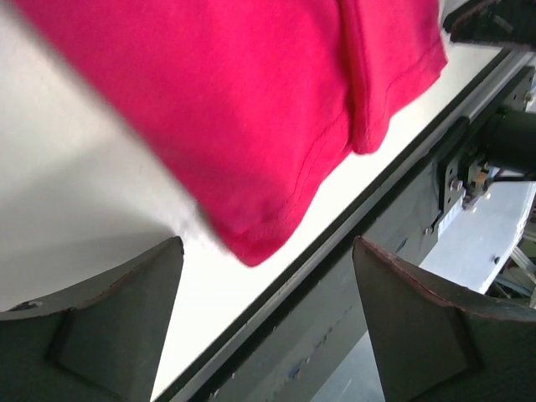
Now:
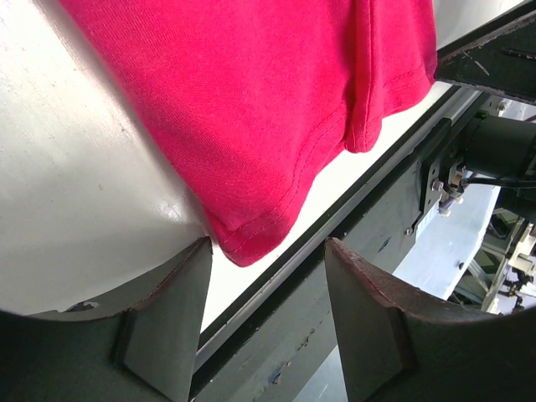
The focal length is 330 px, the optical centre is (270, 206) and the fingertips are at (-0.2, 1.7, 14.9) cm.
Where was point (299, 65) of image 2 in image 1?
[294, 86]
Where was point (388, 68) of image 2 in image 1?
[389, 72]
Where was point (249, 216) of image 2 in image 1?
[253, 222]
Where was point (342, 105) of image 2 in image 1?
[343, 113]
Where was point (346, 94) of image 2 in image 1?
[345, 103]
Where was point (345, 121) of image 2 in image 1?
[348, 127]
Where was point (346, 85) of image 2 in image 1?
[344, 95]
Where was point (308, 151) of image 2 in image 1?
[311, 161]
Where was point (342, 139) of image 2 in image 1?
[347, 144]
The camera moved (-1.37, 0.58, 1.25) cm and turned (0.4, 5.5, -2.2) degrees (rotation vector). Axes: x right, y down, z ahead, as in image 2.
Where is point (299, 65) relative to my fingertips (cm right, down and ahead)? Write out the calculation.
In image 1: (294, 86)
Lens distortion: small
With the camera's turn undone = (294, 86) rotated by (-0.4, -5.5, 2.2) degrees = (267, 89)
Disparity in x = 267 - 299 = -32 px
Pixels from centre = 267 - 270 = -3 px
Depth = (focal length * move right - pixels from centre * move ahead) / disparity = (330 * (-1.37) - (-3) * 1.25) / (-32) = (-452.1 - (-3.75)) / (-32) = -448.35 / (-32) = 14.0 cm
Right of the camera = (x - centre x) * depth / focal length = (299 - 270) * 14.0 / 330 = 1.2 cm
Down from the camera = (y - centre y) * depth / focal length = (65 - 206) * 14.0 / 330 = -6.0 cm
Offset = (right, down, depth) - fingertips = (1.2, -6.0, 14.0) - (-0.2, 1.7, 14.9) = (1.4, -7.7, -0.9) cm
Between the fingers? no
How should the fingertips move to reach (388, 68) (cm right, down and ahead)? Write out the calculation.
In image 1: (389, 72)
Lens distortion: small
With the camera's turn undone = (389, 72) rotated by (-0.4, -5.5, 2.2) degrees = (359, 83)
Disparity in x = 359 - 388 = -29 px
Pixels from centre = 359 - 270 = 89 px
Depth = (focal length * move right - pixels from centre * move ahead) / disparity = (330 * (-1.37) - 89 * 1.25) / (-29) = (-452.1 - 111.25) / (-29) = -563.35 / (-29) = 19.4 cm
Right of the camera = (x - centre x) * depth / focal length = (388 - 270) * 19.4 / 330 = 6.9 cm
Down from the camera = (y - centre y) * depth / focal length = (68 - 206) * 19.4 / 330 = -8.1 cm
Offset = (right, down, depth) - fingertips = (6.9, -8.1, 19.4) - (-0.2, 1.7, 14.9) = (7.1, -9.8, 4.5) cm
Between the fingers? no
